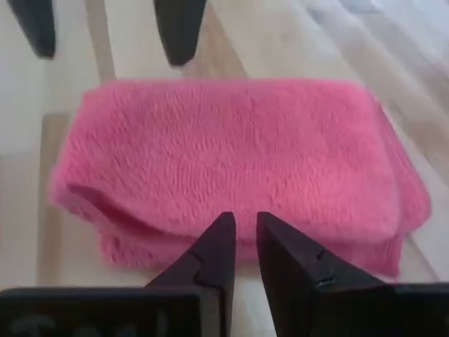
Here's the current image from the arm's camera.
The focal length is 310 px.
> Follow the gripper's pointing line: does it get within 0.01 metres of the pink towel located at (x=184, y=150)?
no
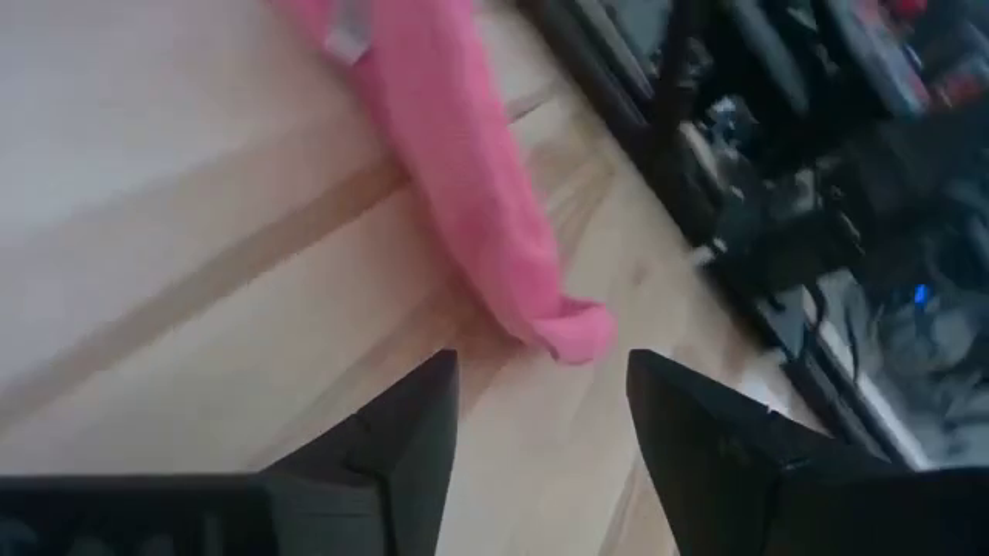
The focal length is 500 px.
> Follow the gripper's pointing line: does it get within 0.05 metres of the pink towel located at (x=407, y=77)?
no
